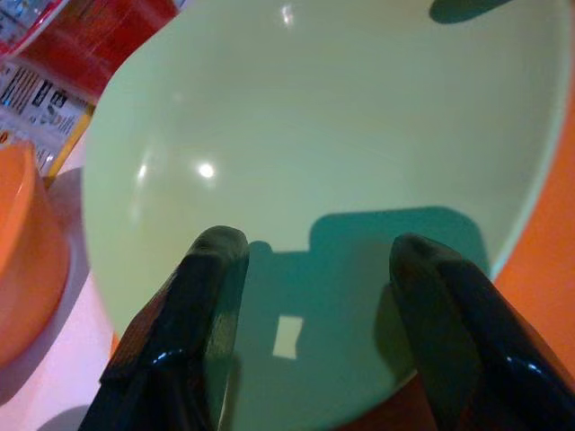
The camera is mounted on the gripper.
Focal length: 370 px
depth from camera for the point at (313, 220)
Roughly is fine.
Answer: 13 cm.
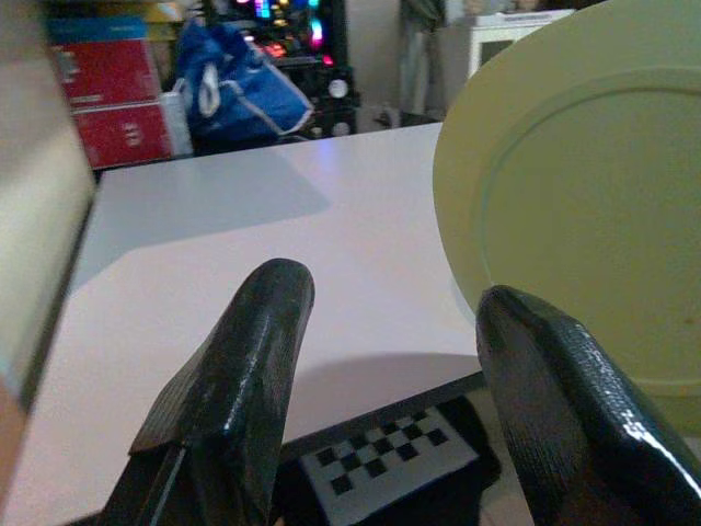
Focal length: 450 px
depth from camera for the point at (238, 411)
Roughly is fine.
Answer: 6 cm.
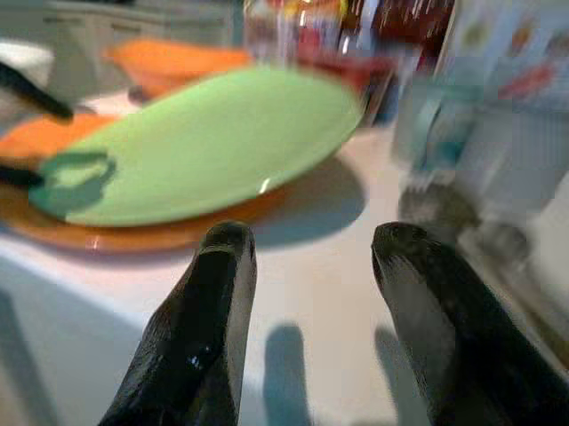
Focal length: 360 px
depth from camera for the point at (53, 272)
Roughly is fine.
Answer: 19 cm.
